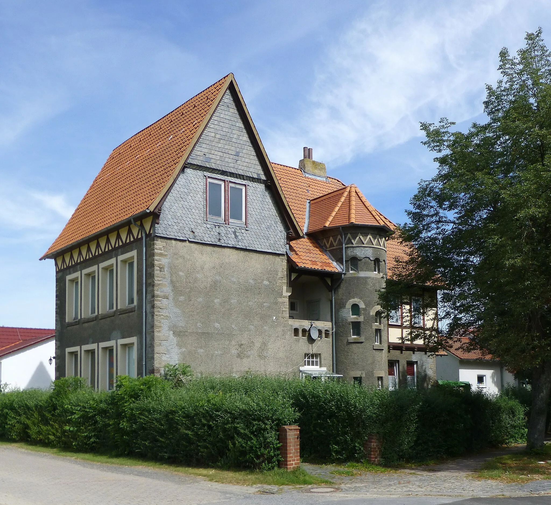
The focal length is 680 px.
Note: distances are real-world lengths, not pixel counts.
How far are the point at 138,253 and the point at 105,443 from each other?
615 cm

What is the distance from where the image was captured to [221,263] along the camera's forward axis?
22.9 m

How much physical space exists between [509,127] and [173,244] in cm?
1071

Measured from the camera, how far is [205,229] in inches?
894

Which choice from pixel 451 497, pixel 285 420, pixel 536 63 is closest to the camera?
pixel 451 497

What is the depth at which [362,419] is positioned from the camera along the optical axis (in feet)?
52.3

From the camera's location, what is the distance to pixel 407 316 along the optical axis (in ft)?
69.0

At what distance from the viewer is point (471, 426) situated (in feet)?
63.6

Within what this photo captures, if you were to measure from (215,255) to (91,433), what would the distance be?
6.88 m

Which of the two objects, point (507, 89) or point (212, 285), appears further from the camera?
point (212, 285)

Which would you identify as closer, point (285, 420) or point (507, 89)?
point (285, 420)

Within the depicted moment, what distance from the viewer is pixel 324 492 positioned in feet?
42.3

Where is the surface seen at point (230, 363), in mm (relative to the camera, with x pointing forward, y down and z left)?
(22484, 3651, 1466)

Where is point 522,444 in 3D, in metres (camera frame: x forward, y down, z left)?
(21.70, 6.12, -7.84)

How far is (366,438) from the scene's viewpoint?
15992 mm

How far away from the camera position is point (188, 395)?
54.5 feet

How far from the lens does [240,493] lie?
12773 millimetres

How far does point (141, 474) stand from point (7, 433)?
36.2 ft

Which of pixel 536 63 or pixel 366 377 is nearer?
pixel 536 63

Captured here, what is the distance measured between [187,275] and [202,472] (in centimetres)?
833

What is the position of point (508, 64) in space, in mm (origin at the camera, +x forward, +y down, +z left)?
(18391, -5059, -6265)

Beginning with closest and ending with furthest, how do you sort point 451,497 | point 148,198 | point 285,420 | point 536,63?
point 451,497
point 285,420
point 536,63
point 148,198

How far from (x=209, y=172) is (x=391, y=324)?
11.3 meters
